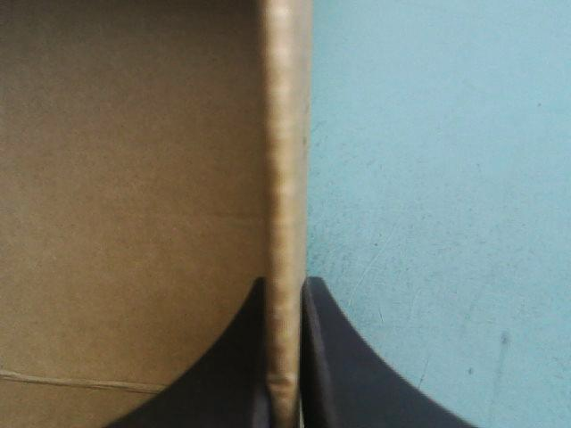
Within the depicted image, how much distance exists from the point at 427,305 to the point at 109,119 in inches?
11.03

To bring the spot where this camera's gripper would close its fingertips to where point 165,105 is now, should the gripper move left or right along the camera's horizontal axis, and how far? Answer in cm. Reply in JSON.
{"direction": "left", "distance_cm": 4.9}

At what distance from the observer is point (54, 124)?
181mm

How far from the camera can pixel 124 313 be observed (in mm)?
198

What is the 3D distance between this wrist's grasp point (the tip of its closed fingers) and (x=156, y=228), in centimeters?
8.7

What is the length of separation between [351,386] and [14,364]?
0.199m

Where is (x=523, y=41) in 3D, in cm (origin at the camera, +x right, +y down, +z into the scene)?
(23.2, -14.8, 43.2)

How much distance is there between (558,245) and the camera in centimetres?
36.5

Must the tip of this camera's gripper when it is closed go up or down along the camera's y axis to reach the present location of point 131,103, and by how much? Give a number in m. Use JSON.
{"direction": "up", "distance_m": 0.068}

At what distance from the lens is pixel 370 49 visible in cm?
43.5

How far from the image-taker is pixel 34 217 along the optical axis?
0.192m

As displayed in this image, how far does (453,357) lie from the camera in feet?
1.114

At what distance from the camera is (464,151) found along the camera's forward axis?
0.396m

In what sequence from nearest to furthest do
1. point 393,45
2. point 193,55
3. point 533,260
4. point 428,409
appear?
point 428,409
point 193,55
point 533,260
point 393,45

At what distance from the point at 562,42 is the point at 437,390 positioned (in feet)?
1.139

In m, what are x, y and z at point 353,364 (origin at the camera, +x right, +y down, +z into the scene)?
(0.012, 0.030, 0.078)

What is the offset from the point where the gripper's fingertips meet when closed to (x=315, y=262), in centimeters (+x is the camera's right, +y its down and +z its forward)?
(2.5, 2.6, 24.4)

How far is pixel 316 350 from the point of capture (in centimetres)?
8.4

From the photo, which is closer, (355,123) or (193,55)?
(193,55)

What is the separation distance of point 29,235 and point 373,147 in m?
0.288

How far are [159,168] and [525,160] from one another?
1.105ft

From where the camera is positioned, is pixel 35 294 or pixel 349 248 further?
pixel 349 248

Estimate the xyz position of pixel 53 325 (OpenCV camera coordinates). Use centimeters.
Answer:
(-10.5, 6.0, 20.3)

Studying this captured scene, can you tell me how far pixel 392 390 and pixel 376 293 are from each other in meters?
0.297

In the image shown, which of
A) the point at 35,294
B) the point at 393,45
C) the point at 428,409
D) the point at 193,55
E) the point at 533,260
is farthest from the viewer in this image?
the point at 393,45

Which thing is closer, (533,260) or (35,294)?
(35,294)

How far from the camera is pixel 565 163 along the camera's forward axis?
0.389 m
